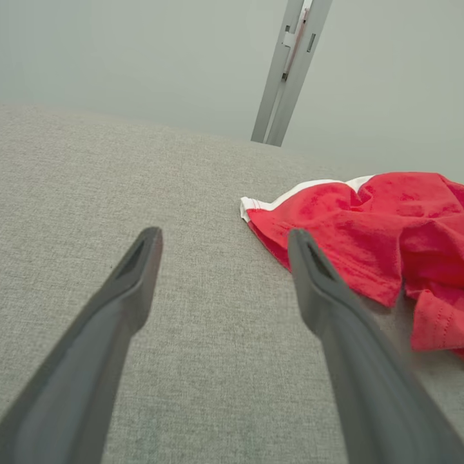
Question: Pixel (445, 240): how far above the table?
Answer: roughly 6.4cm

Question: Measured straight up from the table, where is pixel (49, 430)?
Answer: roughly 11.0cm

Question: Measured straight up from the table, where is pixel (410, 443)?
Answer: roughly 12.5cm

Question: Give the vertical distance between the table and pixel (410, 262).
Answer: roughly 3.3cm

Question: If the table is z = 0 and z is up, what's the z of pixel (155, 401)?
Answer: roughly 0.0cm

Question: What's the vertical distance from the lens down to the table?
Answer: roughly 17.6cm

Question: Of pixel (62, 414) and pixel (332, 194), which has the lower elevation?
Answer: pixel (332, 194)

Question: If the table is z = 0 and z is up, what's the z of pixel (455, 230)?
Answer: roughly 6.9cm

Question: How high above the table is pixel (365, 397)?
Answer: roughly 12.0cm

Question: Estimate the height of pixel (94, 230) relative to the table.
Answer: roughly 0.0cm

